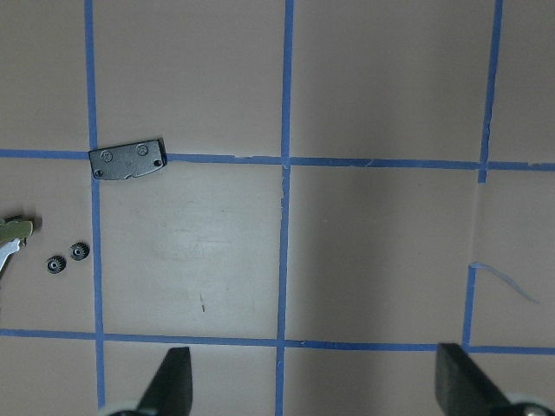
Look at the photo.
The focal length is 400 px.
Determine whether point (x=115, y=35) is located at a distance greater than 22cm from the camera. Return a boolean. True
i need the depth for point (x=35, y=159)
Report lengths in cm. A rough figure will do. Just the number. 51
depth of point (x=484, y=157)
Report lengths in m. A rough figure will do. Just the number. 0.49
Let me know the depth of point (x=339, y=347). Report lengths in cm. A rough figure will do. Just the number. 53
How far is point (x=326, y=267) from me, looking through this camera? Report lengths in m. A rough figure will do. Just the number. 0.52
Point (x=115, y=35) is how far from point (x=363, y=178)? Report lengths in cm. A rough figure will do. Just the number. 35
